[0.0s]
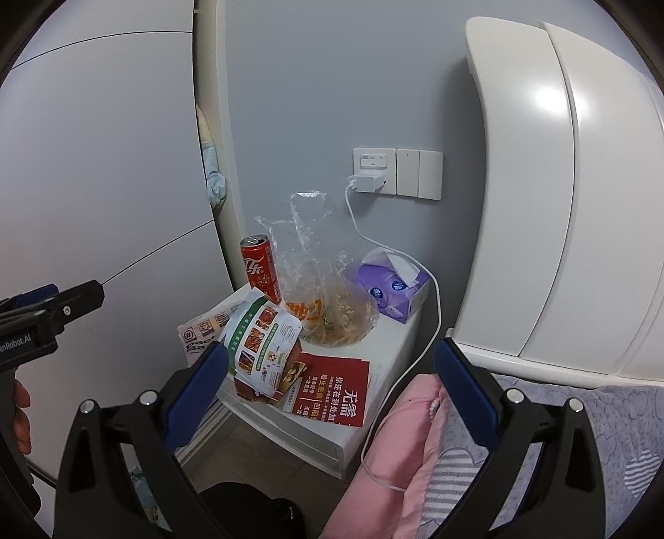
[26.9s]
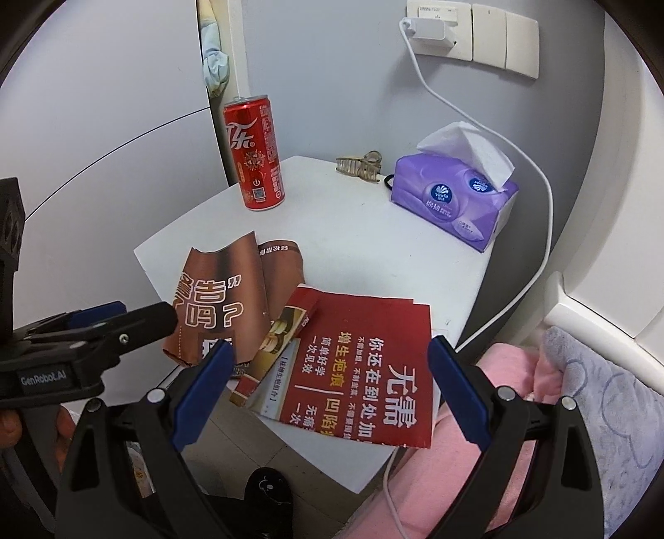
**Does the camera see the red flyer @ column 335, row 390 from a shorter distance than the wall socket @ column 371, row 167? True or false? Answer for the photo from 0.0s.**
True

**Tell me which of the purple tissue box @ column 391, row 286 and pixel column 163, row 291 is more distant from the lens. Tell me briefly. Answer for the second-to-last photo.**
It would be pixel column 163, row 291.

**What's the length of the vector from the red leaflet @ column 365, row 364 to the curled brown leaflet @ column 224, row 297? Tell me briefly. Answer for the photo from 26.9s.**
Estimated: 13.3 centimetres.

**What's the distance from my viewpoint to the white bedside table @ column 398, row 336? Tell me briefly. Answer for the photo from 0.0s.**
It's roughly 41.7 centimetres from the lens.

